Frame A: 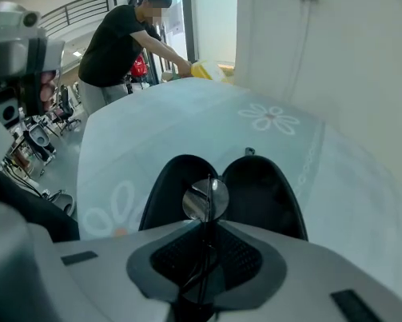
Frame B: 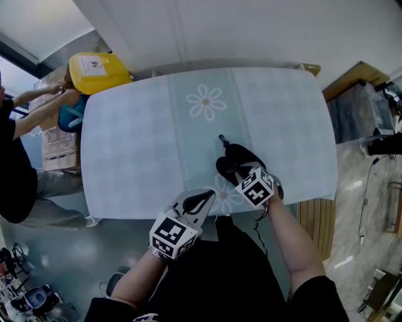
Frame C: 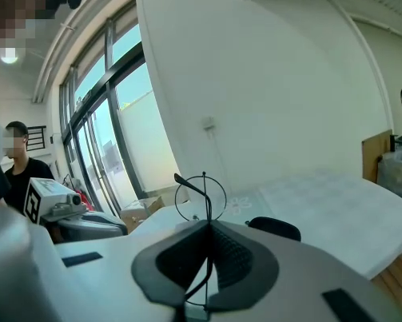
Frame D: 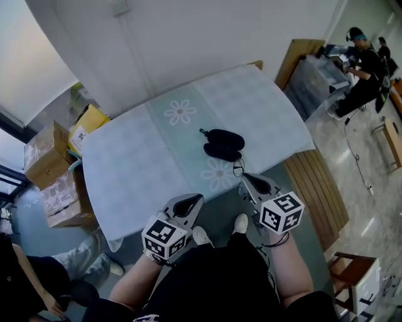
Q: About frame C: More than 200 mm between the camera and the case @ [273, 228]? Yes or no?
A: yes
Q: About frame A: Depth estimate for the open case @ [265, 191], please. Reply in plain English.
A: From the lens, the open case @ [265, 191] is about 121 mm away.
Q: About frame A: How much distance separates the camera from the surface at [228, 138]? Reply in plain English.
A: Measured from the camera, the surface at [228, 138] is 220 mm away.
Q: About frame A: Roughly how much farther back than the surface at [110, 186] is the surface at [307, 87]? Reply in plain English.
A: How much farther the surface at [307, 87] is than the surface at [110, 186] from the camera: 194 mm.
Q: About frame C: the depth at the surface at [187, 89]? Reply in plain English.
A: Along the camera's viewing axis, the surface at [187, 89] is 899 mm out.
